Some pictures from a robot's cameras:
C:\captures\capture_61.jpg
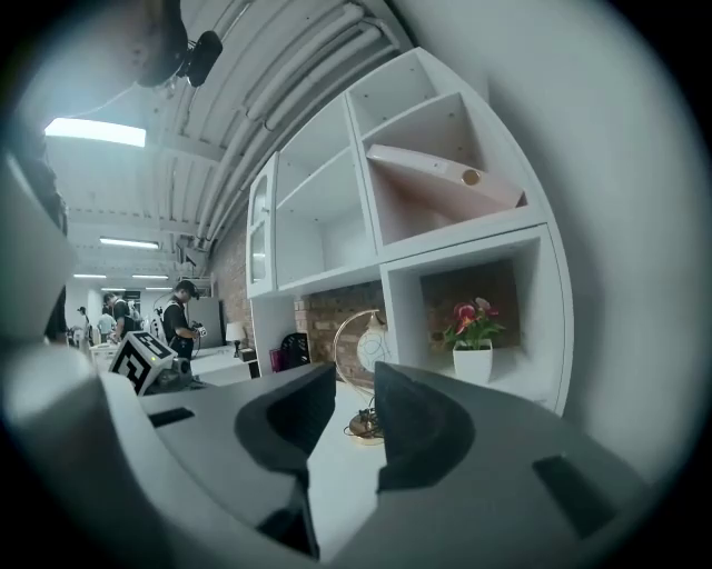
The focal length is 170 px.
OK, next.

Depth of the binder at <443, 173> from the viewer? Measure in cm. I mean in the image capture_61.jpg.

24.2 cm

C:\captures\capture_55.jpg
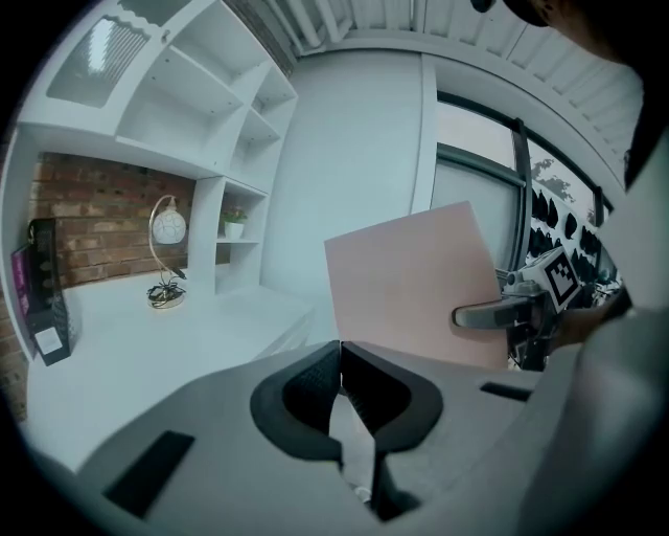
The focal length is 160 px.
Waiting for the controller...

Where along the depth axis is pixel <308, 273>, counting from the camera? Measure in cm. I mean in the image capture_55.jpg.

93.0 cm

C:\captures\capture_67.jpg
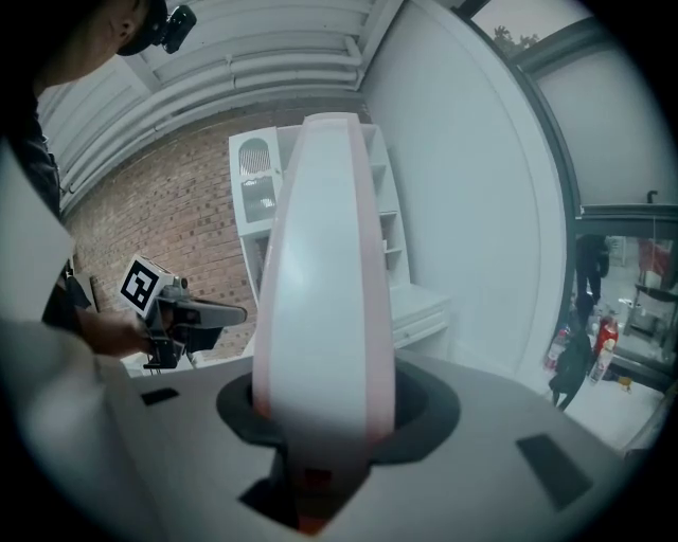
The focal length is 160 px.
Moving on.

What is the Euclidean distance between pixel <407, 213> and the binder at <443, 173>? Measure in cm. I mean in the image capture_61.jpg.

20.0 cm

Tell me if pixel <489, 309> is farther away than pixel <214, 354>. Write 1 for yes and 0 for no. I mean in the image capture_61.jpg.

0

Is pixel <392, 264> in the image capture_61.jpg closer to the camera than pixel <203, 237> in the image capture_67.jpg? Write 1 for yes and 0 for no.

1

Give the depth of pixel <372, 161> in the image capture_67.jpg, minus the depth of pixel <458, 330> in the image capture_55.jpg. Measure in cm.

91.4 cm

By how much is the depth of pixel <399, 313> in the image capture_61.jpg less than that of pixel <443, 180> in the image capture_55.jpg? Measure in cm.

62.4 cm

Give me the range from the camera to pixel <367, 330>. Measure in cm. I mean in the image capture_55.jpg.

21.3 cm

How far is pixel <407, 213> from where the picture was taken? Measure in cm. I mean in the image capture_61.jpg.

44.2 cm

